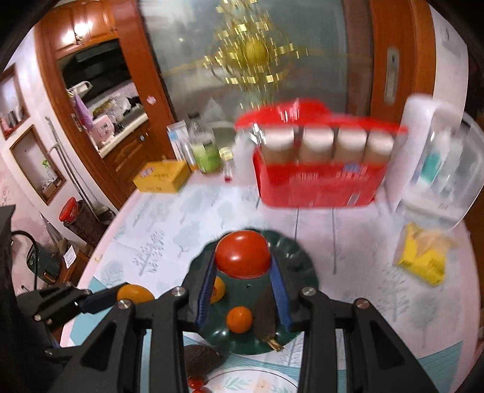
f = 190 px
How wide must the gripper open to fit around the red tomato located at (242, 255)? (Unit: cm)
That'd be about 3.5 cm.

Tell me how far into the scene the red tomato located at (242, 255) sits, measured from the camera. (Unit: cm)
10.7 cm or so.

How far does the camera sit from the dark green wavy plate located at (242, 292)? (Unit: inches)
12.1 in from the camera.

